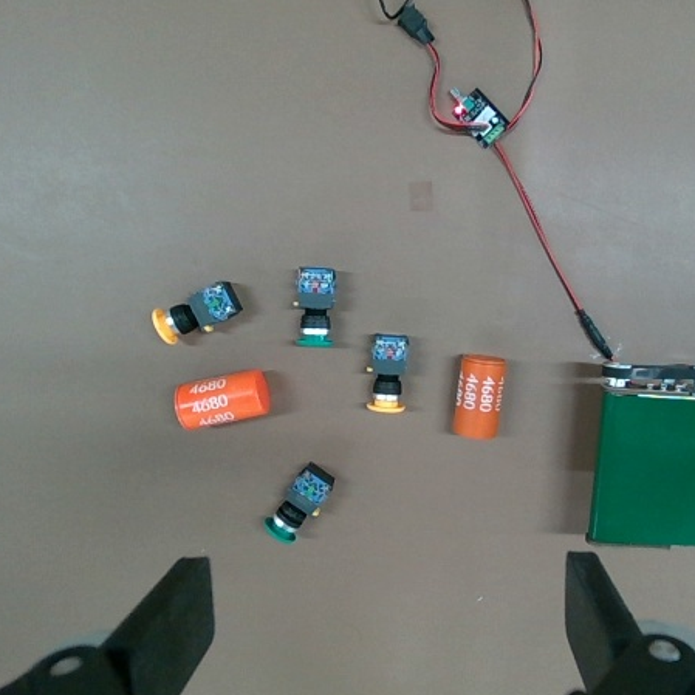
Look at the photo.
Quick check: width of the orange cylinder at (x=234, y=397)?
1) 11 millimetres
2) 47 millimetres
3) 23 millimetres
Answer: 2
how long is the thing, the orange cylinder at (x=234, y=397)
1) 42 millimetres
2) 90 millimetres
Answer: 2
